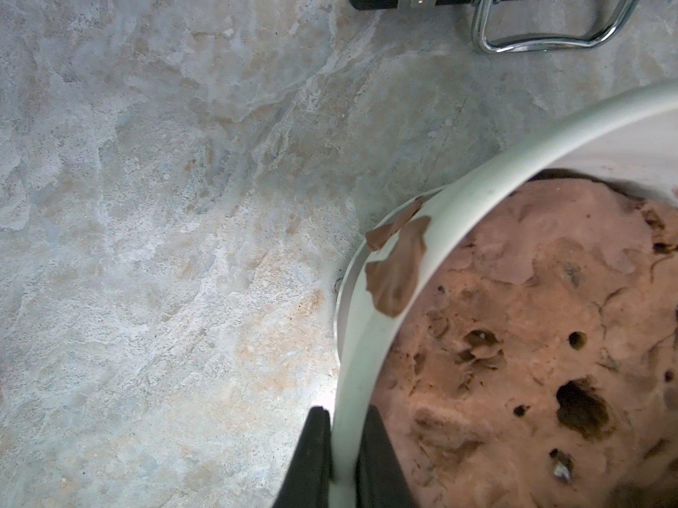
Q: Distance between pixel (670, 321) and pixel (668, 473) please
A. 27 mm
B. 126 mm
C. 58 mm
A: C
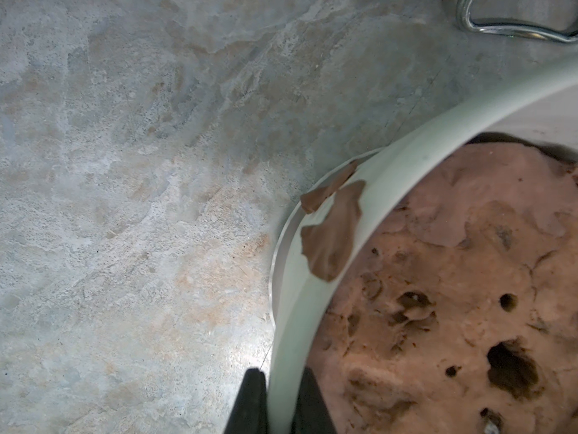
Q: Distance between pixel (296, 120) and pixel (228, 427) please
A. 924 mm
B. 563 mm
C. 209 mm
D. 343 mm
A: C
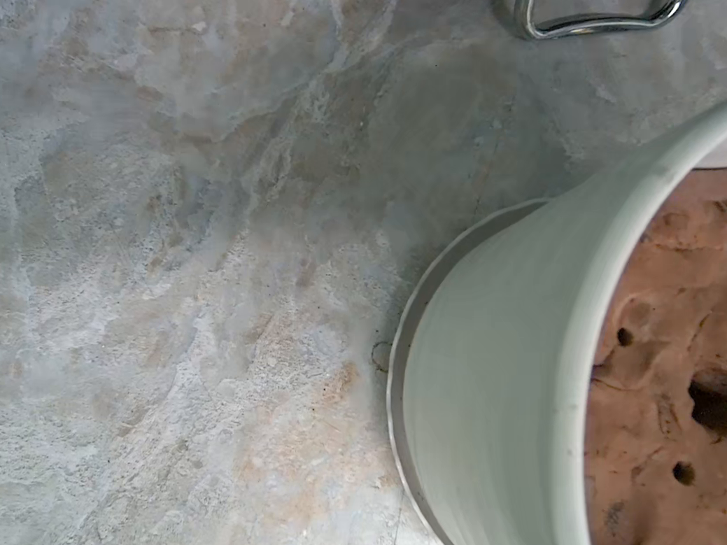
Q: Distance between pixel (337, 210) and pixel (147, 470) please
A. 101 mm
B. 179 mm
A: B
